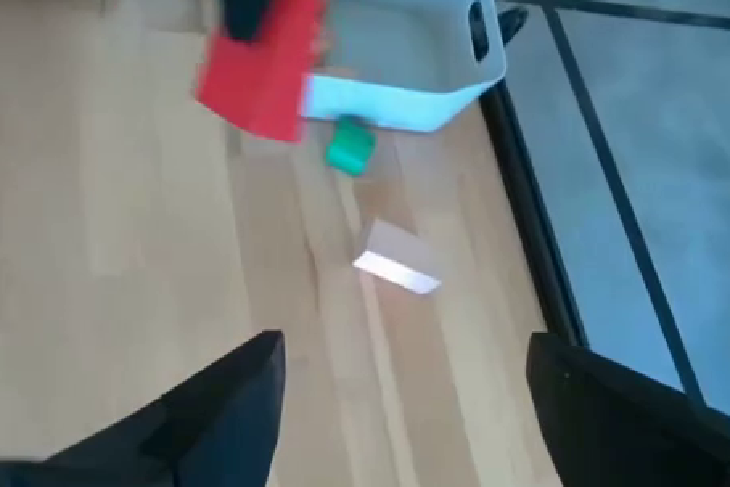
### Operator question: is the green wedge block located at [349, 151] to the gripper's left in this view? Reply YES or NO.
YES

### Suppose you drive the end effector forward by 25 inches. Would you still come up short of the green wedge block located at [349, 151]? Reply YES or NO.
NO

